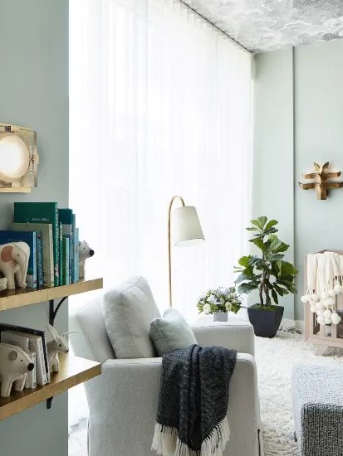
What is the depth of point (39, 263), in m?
1.511
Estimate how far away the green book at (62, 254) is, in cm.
156.7
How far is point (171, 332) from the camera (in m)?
1.979
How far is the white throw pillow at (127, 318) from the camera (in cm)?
193.0
